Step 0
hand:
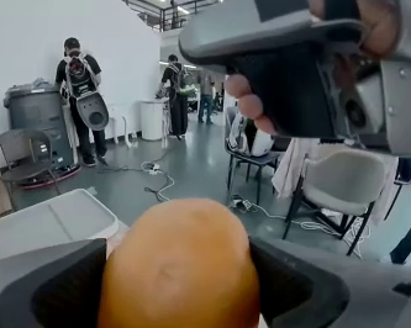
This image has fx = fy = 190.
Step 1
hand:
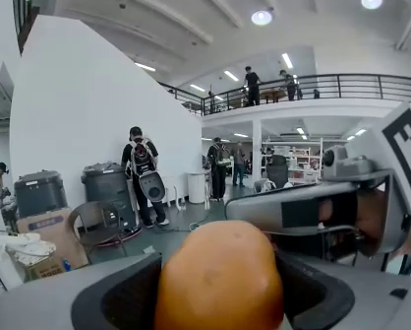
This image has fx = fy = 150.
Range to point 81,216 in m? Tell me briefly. It's 1.24 meters away.
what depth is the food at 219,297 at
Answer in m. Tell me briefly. Depth: 0.07 meters.
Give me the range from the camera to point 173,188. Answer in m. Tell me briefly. Maybe 3.19 meters.
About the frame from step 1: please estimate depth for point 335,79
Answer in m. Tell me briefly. 3.25 meters or so.
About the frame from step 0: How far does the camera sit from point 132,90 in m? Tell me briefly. Approximately 2.94 meters.
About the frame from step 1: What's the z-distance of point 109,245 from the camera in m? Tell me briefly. Its depth is about 1.57 meters.
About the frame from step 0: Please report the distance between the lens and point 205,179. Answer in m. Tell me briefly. 2.04 meters.
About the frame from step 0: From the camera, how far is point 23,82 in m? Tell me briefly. It's 1.40 meters away.
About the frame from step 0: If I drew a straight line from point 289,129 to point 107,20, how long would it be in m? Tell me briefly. Best guess: 3.27 meters.
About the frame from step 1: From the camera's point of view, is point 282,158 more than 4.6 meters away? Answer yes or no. No.
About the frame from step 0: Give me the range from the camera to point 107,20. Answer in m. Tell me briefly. 2.10 meters.
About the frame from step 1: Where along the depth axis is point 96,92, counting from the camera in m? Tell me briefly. I'd estimate 1.97 meters.
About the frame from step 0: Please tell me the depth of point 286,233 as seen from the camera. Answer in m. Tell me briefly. Maybe 1.26 meters.
